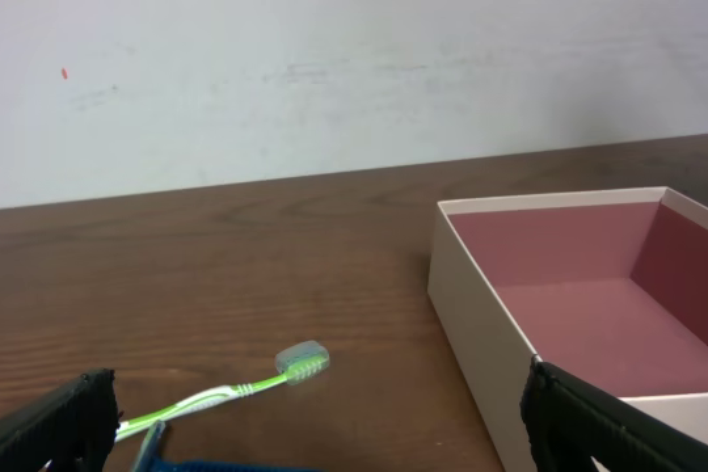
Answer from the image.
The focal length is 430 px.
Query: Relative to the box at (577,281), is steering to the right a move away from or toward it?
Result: toward
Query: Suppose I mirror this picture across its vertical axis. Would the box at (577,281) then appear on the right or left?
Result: left
